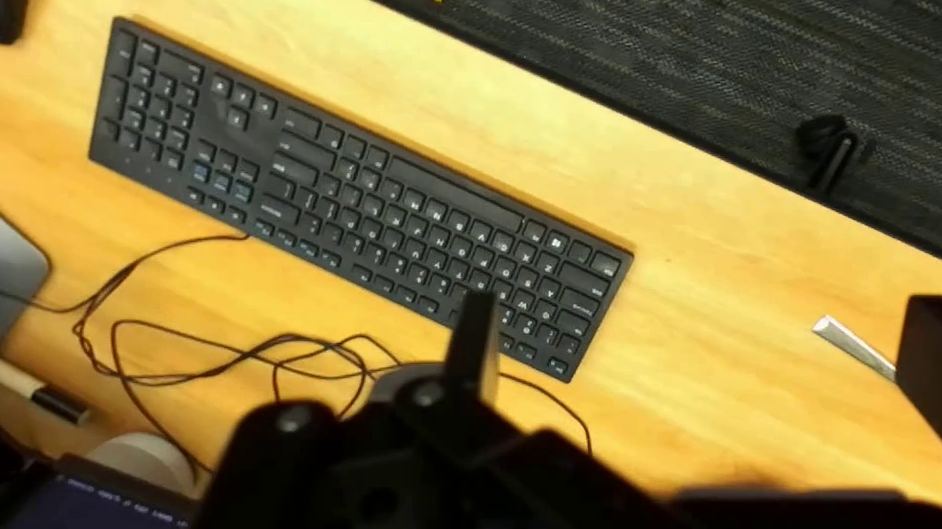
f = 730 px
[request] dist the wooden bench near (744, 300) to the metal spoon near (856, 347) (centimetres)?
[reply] 9.2 cm
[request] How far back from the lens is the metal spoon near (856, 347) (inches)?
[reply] 22.1 in
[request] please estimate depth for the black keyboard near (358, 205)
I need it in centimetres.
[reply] 60.2 cm
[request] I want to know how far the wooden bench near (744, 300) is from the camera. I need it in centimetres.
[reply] 56.5 cm
